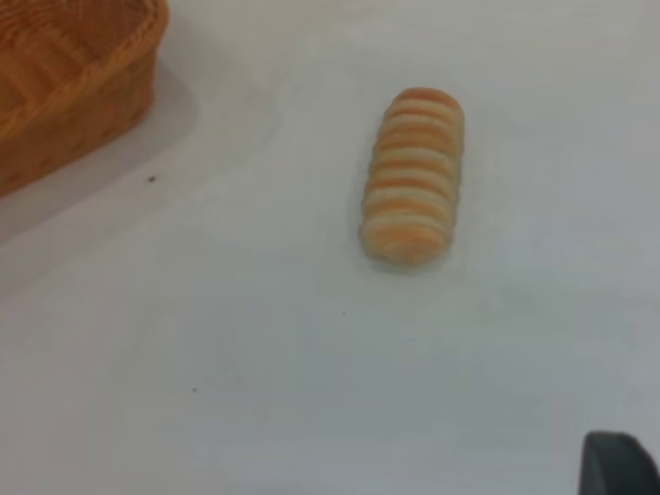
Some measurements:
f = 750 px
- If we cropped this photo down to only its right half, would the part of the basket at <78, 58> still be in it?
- No.
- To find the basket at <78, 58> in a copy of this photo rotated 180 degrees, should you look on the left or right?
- Right.
